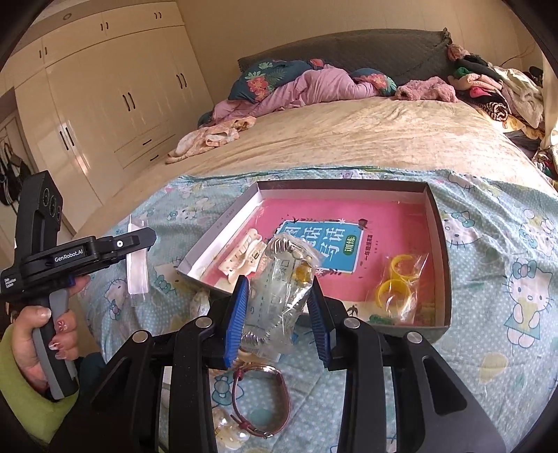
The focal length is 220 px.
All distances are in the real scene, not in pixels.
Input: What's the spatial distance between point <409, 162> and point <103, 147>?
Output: About 235.5 centimeters
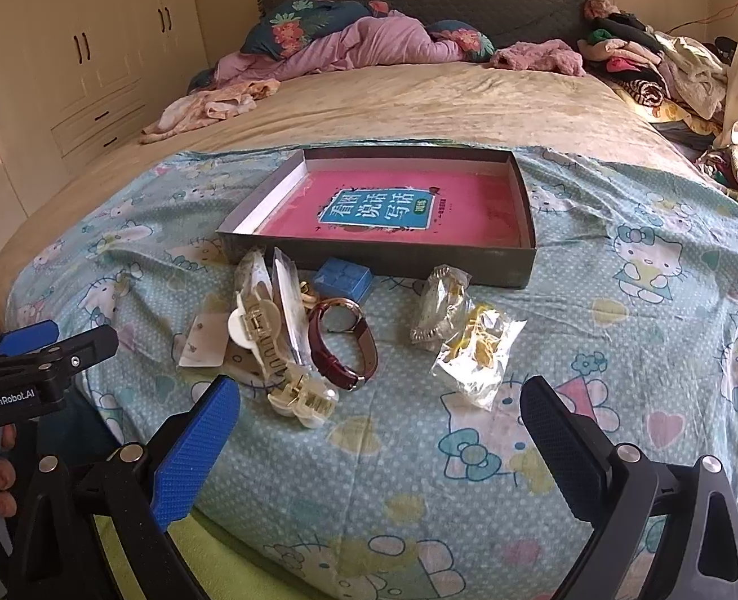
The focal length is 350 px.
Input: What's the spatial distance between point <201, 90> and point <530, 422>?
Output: About 164.2 centimeters
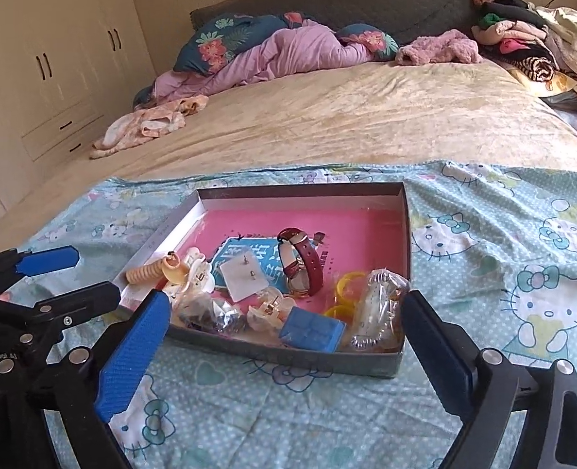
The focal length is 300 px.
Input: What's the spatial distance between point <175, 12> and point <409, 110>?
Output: About 254.6 centimeters
